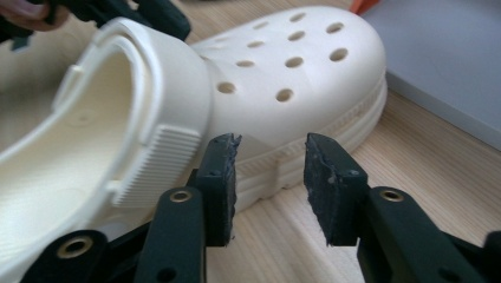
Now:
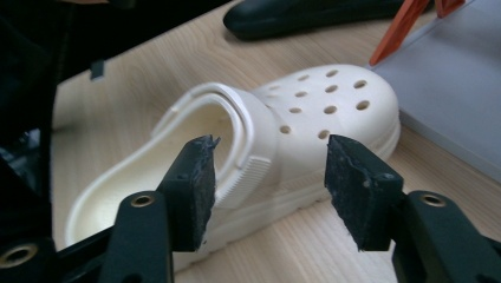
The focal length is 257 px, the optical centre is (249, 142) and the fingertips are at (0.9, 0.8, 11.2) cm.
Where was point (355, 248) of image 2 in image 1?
[324, 243]
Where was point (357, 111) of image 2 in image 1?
[331, 63]
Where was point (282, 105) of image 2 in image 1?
[228, 58]
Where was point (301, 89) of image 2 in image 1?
[257, 37]
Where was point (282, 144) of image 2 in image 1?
[221, 108]
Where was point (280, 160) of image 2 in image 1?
[218, 131]
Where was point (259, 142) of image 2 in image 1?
[174, 103]
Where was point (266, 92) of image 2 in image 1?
[209, 44]
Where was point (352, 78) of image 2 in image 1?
[325, 21]
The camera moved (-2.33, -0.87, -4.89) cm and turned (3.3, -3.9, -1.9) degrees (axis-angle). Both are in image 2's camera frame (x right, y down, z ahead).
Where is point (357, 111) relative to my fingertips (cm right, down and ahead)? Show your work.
In image 1: (331, 63)
Lens distortion: small
Without the rotation = (331, 63) rotated by (-3.3, 3.9, 1.9) degrees = (352, 80)
Disparity in y = 80 − 111 = -31 px
Pixels from centre = 80 − 142 = -62 px
Depth = (focal length × move down − pixels from centre × move ahead) / disparity = (257 × (-0.87) − (-62) × (-4.89)) / (-31) = (-223.59 − 303.18) / (-31) = -526.77 / (-31) = 17.0 cm
Right of the camera = (x − centre x) × depth / focal length = (357 − 249) × 17.0 / 257 = 7.1 cm
Down from the camera = (y − centre y) × depth / focal length = (111 − 142) × 17.0 / 257 = -2.1 cm
From the fingertips = (right, down, depth) − fingertips = (7.1, -2.1, 17.0) − (0.9, 0.8, 11.2) = (6.2, -2.9, 5.8) cm
Would the fingertips close on that exact spot? no
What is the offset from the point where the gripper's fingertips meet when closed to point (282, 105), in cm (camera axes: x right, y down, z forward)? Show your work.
In image 1: (228, 58)
Lens distortion: small
Without the rotation = (228, 58) rotated by (-3.3, 3.9, 1.9) degrees = (248, 74)
Disparity in x = 248 − 282 = -34 px
Pixels from centre = 248 − 249 = -1 px
Depth = (focal length × move right − pixels from centre × move ahead) / disparity = (257 × (-2.33) − (-1) × (-4.89)) / (-34) = (-598.81 − 4.89) / (-34) = -603.7 / (-34) = 17.8 cm
Right of the camera = (x − centre x) × depth / focal length = (282 − 249) × 17.8 / 257 = 2.3 cm
Down from the camera = (y − centre y) × depth / focal length = (105 − 142) × 17.8 / 257 = -2.6 cm
From the fingertips = (right, down, depth) − fingertips = (2.3, -2.6, 17.8) − (0.9, 0.8, 11.2) = (1.4, -3.4, 6.6) cm
Would the fingertips close on that exact spot? no
